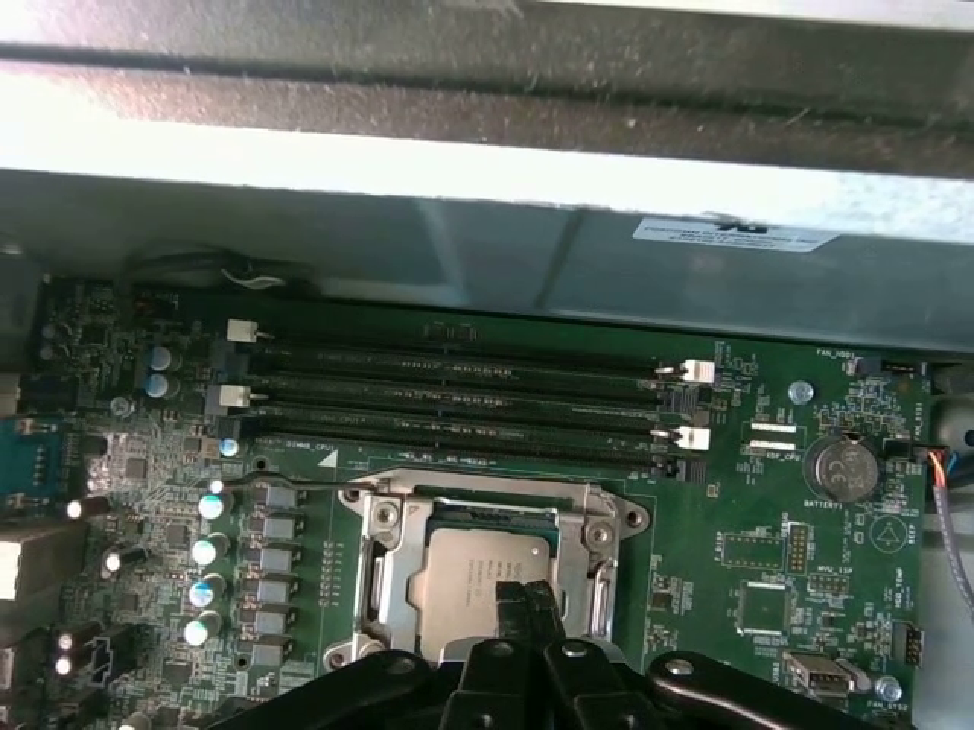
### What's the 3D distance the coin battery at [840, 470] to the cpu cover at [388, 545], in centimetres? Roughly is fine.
15 centimetres

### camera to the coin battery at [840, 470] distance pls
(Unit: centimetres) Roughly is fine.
19 centimetres

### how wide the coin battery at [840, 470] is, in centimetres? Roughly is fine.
2 centimetres

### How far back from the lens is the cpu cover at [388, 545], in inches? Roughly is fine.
8 inches

